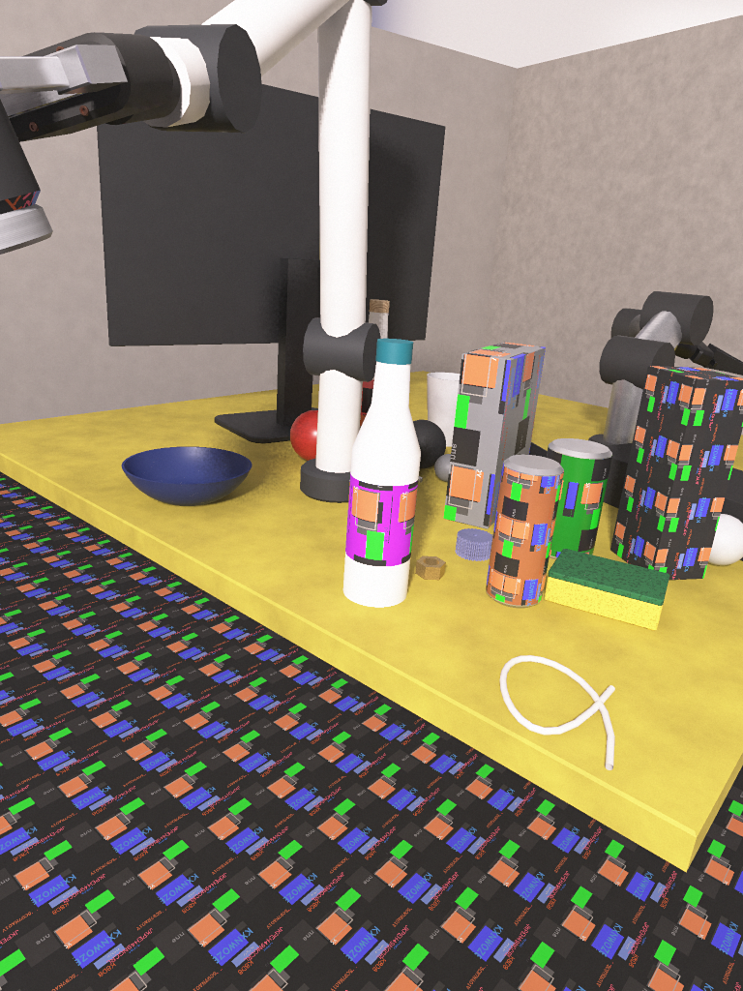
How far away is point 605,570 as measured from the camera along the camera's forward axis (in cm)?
64.6

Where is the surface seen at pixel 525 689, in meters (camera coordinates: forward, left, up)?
(0.510, -0.115, -0.145)

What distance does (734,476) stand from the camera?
86.8 centimetres

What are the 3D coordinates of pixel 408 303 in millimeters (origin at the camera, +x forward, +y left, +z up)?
(1277, -70, 359)

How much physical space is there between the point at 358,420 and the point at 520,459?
11.55 inches

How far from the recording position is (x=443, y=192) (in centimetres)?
465.4

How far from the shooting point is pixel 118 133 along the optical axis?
900mm

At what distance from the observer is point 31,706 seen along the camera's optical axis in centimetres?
189.0

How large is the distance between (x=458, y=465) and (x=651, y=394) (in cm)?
22.3

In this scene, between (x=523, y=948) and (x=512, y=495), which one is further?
(x=523, y=948)

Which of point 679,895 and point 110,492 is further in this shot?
point 679,895

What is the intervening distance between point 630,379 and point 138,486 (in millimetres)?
745

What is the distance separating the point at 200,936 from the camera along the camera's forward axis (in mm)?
1302

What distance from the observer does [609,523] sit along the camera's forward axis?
85.9cm

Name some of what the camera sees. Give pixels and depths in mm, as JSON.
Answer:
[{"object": "nut", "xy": [430, 567], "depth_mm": 667}, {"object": "bowl", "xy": [187, 471], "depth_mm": 887}]

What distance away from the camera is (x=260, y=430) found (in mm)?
1128

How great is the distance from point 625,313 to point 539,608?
2.977 ft

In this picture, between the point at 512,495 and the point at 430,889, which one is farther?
the point at 430,889
